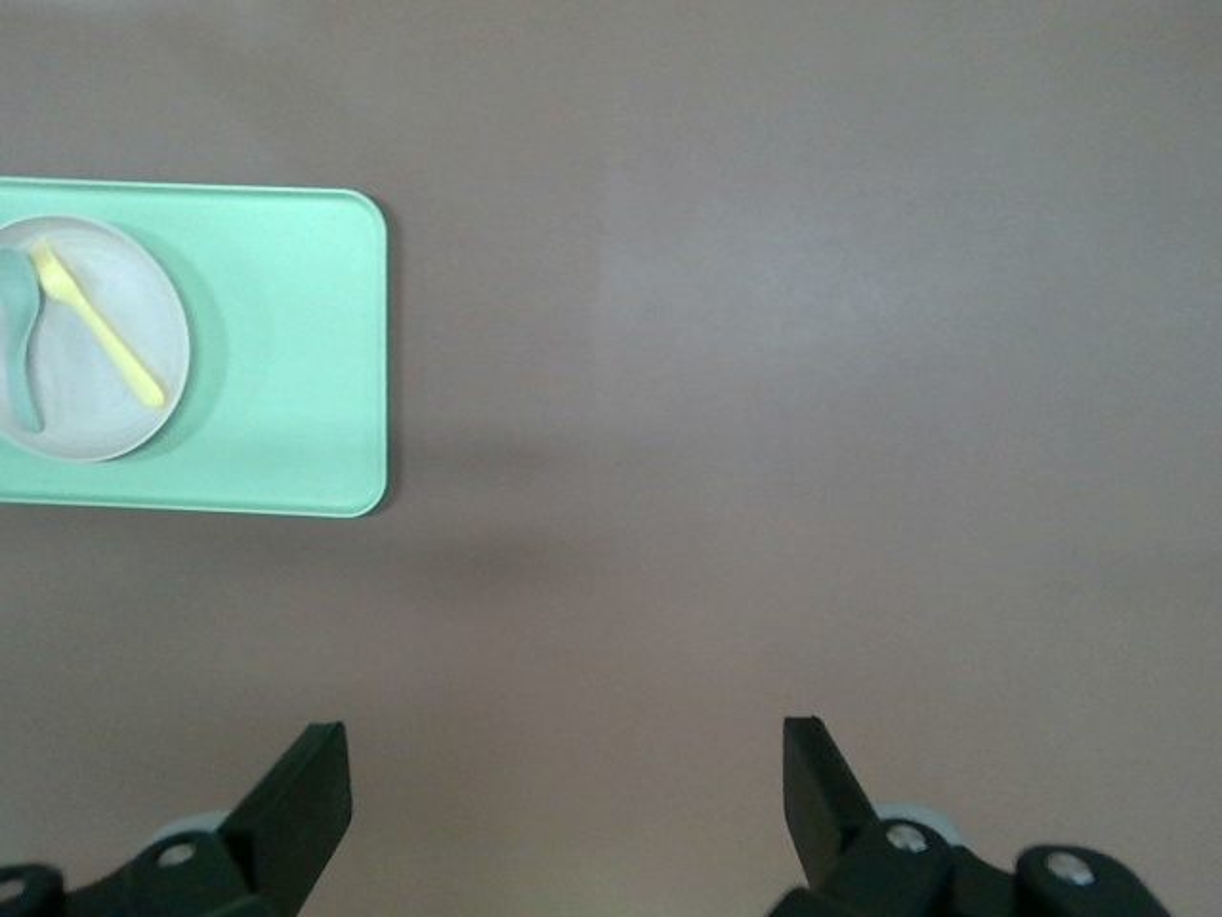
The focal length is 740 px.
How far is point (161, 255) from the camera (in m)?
0.60
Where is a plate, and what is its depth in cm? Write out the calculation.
Position in the image: (96, 419)
Endpoints: (95, 220), (95, 461)
Apparent size = 461 - 220 = 241 px
Real size ≈ 19.7 cm
Distance = focal length * real size / apparent size = 740 * 19.7 / 241 = 60.5 cm
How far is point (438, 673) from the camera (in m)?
0.65
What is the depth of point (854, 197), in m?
0.58
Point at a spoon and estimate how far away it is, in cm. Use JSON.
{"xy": [20, 281], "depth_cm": 58.8}
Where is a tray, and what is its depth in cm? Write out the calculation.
Position in the image: (277, 268)
Endpoints: (187, 509), (198, 186)
Apparent size = sqrt((198 - 187)^2 + (509 - 186)^2) = 323 px
Real size ≈ 26.8 cm
Distance = focal length * real size / apparent size = 740 * 26.8 / 323 = 61.4 cm
